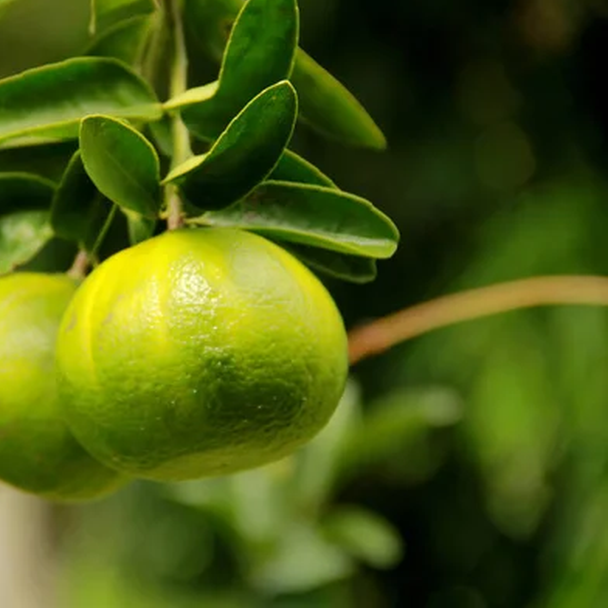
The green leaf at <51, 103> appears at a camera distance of 36.9 cm.
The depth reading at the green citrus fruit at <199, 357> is 33.0 cm.
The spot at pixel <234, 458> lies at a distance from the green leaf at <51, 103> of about 9.0 cm.
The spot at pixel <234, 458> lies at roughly 33.9 cm from the camera.
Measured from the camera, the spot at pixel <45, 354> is 37.2 cm away.
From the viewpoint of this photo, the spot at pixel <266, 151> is 34.0 cm away.
